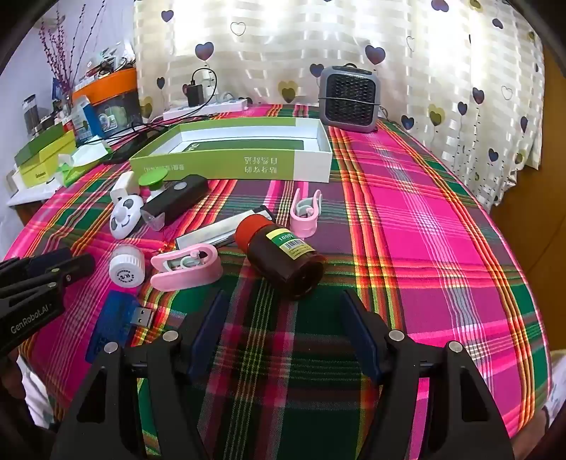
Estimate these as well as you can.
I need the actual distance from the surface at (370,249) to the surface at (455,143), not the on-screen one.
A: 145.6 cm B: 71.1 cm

B

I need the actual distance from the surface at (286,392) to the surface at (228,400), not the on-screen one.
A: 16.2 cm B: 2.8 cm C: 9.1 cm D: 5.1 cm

B

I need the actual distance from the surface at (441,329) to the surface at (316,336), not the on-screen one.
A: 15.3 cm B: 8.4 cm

B

